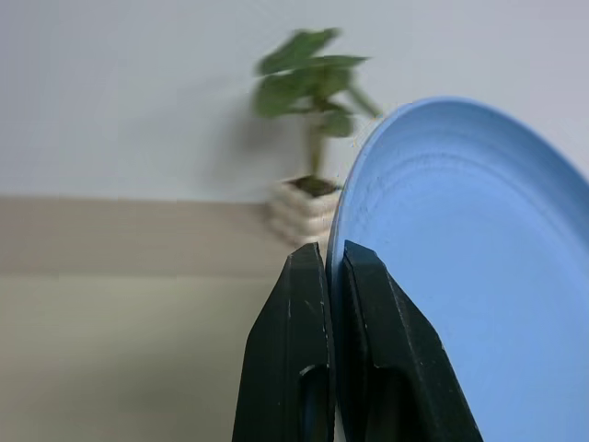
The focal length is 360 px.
Distance from camera to the potted plant near (313, 83): does it exceed 21 cm? (yes/no) Yes
What is the distance between the camera and point (309, 310)? 6.9 cm
Would point (310, 182) be farther from the viewpoint than point (322, 287)? (yes/no) Yes
Can you tell me whether point (300, 238) or point (535, 184) is closer to the camera? Point (535, 184)
What depth does the camera see point (474, 356) at? 13.1 cm
I'm checking: point (566, 333) further than 26 cm from the camera? (yes/no) No
Using depth, how far is the potted plant near (313, 83) from point (322, 287)? 41.2 cm
